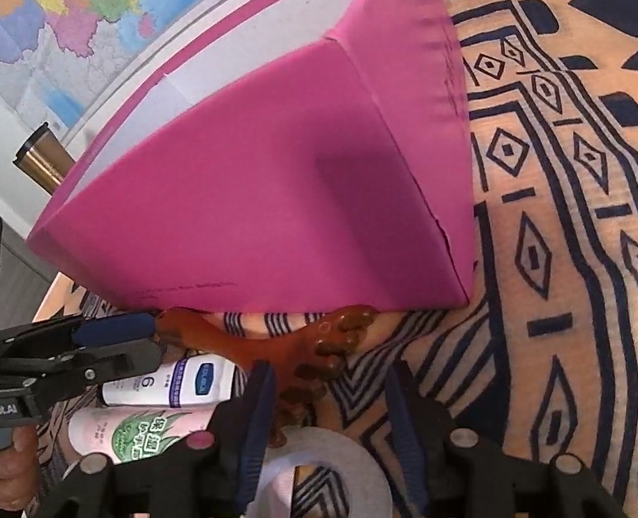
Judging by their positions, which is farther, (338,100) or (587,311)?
(587,311)

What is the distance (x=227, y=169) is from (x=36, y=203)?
1.258m

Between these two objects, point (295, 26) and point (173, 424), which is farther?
point (295, 26)

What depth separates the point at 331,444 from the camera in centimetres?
10.6

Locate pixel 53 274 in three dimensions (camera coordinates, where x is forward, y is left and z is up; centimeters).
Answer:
(121.5, 111.2, -4.7)

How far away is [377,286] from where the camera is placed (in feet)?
0.411

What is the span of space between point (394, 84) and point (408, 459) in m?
0.090

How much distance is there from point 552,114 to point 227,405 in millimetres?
205

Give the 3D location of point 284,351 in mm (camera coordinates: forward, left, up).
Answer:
(145, 14, -38)

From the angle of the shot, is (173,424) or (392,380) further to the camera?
(173,424)

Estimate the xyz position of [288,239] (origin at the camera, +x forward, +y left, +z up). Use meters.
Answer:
(0.114, 0.010, 0.006)

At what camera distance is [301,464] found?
0.358 feet

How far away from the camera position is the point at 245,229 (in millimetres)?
115

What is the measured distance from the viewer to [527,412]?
0.089 metres

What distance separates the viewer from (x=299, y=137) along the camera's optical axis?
3.03 inches

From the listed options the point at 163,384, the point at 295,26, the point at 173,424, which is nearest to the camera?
the point at 173,424

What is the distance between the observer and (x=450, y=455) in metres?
0.070

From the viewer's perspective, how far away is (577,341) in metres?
0.091

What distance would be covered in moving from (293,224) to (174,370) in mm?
115

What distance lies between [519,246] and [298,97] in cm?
10.4

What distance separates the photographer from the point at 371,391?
123mm

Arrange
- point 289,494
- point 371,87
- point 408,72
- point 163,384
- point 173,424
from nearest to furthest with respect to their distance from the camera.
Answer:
point 371,87 < point 408,72 < point 289,494 < point 173,424 < point 163,384

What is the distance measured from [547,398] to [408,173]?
79mm
